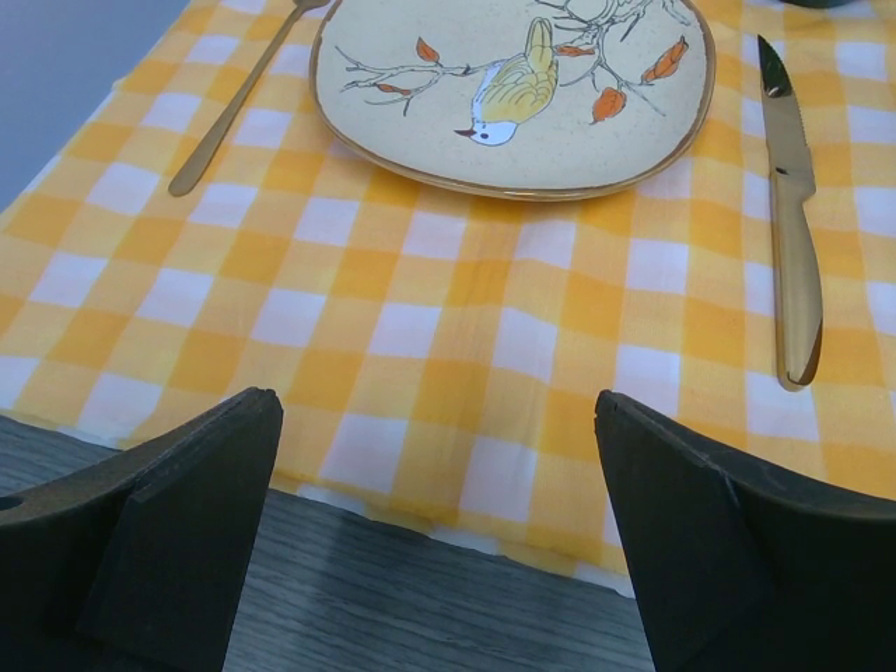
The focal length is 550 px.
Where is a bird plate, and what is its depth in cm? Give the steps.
Position in the image: (513, 91)
Endpoints: (314, 100), (709, 100)
Size in pixels = 709 - 314 = 395 px
Real size ≈ 18.2 cm
Depth = focal length · real size / size in pixels = 550 · 18.2 / 395 = 25.3 cm
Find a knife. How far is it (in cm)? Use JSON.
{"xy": [790, 212], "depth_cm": 24.4}
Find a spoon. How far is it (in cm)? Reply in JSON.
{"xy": [227, 119], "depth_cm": 28.0}
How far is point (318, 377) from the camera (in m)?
0.21
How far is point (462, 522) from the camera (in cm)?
18.3
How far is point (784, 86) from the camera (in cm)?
28.3
